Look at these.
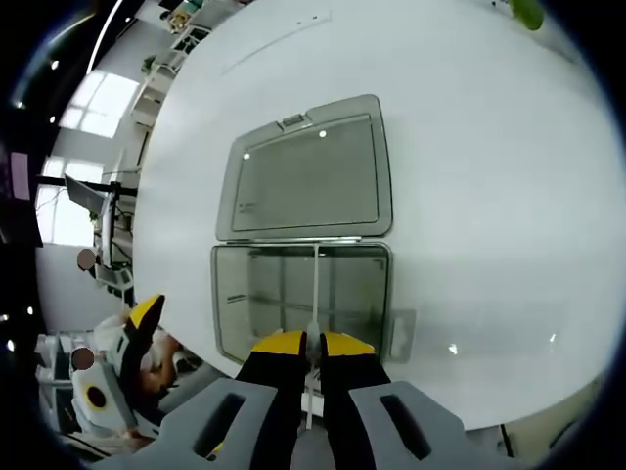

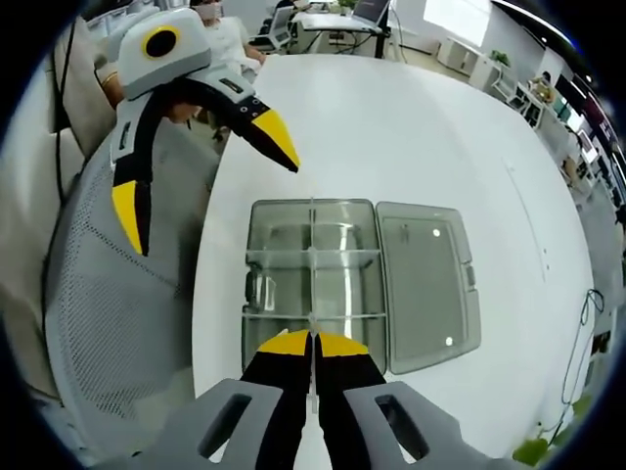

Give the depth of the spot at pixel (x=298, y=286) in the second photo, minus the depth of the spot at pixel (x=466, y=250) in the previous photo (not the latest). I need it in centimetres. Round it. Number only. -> 8
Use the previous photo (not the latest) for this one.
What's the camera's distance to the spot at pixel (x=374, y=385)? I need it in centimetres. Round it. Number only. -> 6
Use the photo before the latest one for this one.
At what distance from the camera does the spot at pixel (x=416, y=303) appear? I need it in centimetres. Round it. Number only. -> 14
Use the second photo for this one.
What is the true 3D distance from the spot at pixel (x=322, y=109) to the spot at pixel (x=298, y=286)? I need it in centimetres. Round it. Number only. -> 31
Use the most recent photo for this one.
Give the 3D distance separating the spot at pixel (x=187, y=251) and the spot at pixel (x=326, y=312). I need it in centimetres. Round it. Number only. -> 20
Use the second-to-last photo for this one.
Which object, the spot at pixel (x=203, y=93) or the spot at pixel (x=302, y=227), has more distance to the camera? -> spot at pixel (x=203, y=93)
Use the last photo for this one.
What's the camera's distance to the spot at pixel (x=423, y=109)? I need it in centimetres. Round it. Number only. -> 34
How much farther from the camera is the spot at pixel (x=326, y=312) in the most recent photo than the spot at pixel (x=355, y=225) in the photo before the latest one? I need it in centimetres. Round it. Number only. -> 6
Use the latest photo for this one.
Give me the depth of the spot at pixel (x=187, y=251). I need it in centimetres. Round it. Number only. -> 24
